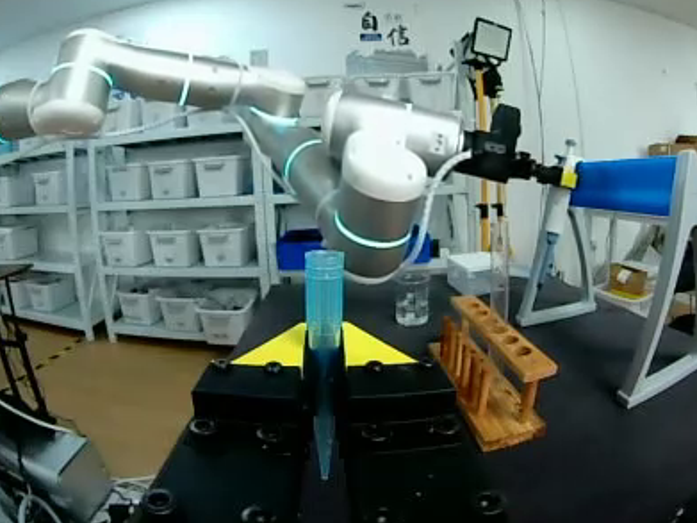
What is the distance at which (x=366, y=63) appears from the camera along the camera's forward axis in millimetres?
2378

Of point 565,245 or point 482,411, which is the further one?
point 565,245

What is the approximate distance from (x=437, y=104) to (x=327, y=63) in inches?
36.95

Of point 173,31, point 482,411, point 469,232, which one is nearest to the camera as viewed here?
point 482,411

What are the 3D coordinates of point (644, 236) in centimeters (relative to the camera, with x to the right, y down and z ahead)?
(268.5, -7.0, 263.9)

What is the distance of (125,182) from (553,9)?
3.612 m

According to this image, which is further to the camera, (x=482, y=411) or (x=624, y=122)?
(x=624, y=122)

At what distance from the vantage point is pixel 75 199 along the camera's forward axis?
7.053ft

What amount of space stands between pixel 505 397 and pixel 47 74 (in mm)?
3886

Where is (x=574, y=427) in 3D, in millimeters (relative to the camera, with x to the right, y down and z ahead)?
(234, 185, 315)

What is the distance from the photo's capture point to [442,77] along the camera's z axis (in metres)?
1.912

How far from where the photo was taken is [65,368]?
174.5cm

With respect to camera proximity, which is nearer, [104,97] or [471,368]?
[471,368]

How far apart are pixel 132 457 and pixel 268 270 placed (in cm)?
128.2

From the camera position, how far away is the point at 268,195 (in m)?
2.041

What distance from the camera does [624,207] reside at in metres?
0.378

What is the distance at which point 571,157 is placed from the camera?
19.12 inches

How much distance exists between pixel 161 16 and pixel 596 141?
12.410ft

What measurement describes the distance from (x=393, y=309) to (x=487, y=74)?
71.12 inches

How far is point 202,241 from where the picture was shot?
6.975 feet

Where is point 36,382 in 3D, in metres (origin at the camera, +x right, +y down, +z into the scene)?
(-1.324, 0.619, 1.166)

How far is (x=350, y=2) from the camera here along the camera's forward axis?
2295 mm

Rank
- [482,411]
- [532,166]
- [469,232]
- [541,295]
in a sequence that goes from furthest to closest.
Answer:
[469,232], [541,295], [532,166], [482,411]
